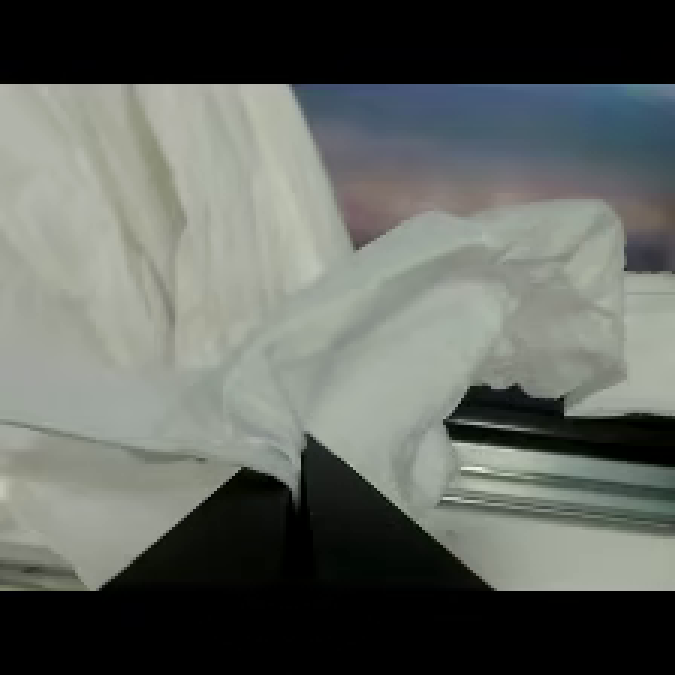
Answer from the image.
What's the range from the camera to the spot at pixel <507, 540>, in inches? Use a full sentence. The z-distance from the camera to the spot at pixel <507, 540> is 17.6in.
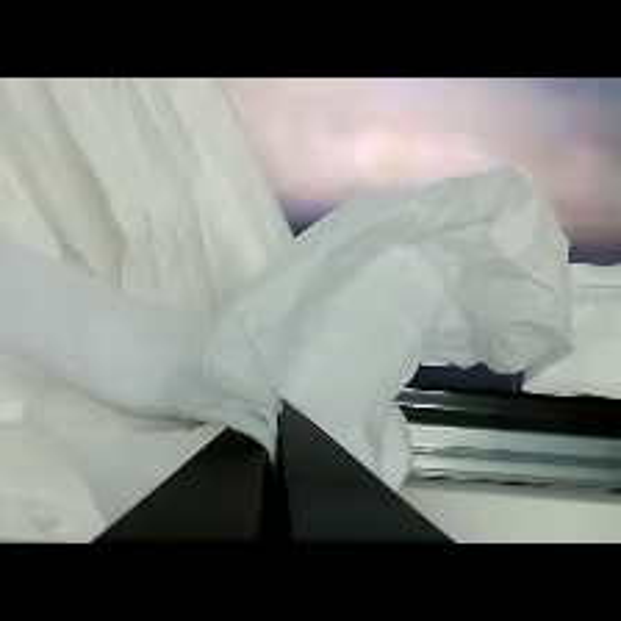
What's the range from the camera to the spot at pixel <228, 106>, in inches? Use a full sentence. The z-distance from the camera to the spot at pixel <228, 106> is 13.9in.
